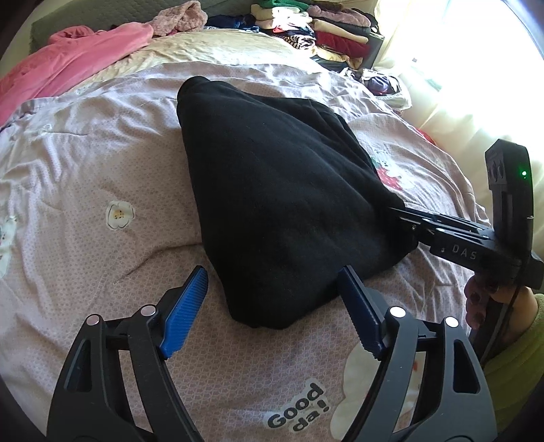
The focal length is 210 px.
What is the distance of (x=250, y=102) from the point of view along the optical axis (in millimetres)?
181

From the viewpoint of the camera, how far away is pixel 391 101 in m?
1.10

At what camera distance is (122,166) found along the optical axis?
183 mm

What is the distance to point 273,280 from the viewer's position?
0.366ft

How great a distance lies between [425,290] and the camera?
16.9 centimetres

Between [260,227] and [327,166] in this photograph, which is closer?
[260,227]

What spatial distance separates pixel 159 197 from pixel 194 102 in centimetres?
9.6

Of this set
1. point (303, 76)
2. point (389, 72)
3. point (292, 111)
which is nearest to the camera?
point (292, 111)

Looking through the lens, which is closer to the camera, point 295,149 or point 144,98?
point 295,149

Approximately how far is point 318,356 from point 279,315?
5.6 cm

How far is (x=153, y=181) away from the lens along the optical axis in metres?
0.18

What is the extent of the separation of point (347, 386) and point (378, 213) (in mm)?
148

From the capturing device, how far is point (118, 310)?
0.11 metres

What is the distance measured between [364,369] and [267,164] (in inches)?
6.84

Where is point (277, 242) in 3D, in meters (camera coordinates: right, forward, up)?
(0.004, 0.119, -0.015)

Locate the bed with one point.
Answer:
(85, 163)

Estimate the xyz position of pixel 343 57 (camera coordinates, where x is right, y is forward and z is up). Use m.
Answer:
(0.564, 1.225, 1.258)

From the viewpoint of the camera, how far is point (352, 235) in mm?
145
